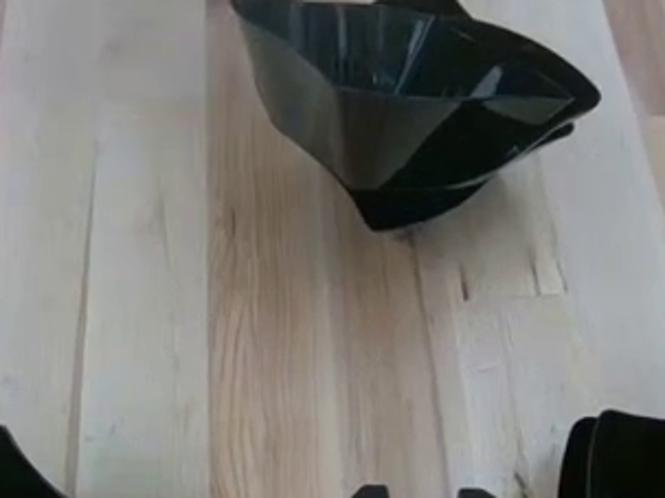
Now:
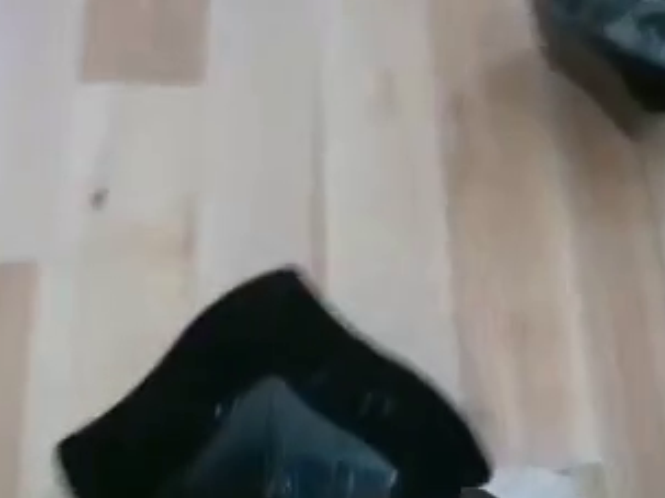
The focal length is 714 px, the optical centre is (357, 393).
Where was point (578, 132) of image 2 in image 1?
[349, 237]
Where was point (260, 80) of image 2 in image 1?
[32, 213]
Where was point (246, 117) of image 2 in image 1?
[16, 252]
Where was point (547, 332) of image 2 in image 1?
[305, 454]
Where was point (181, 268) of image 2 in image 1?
out of view
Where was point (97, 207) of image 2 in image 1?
out of view
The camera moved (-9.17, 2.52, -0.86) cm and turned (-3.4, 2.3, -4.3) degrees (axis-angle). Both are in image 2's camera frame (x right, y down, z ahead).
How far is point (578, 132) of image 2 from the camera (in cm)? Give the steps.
In image 1: (349, 237)
Lens distortion: small
With the camera's turn undone = (349, 237) rotated by (3.4, -2.3, 4.3) degrees = (334, 191)
Shift in x = 334 − 578 = -244 px
Pixels from centre = 334 − 357 = -23 px
Depth = (focal length × move right − pixels from centre × move ahead) ÷ shift = (714 × (-9.17) − (-23) × (-0.86)) ÷ (-244) = (-6547.38 − 19.78) ÷ (-244) = -6567.16 ÷ (-244) = 26.9 cm
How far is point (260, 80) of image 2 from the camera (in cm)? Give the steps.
In image 1: (32, 213)
Lens distortion: small
With the camera's turn undone = (32, 213) rotated by (3.4, -2.3, 4.3) degrees = (7, 137)
Shift in x = 7 − 260 = -253 px
Pixels from centre = 7 − 357 = -350 px
Depth = (focal length × move right − pixels from centre × move ahead) ÷ shift = (714 × (-9.17) − (-350) × (-0.86)) ÷ (-253) = (-6547.38 − 301) ÷ (-253) = -6848.38 ÷ (-253) = 27.1 cm
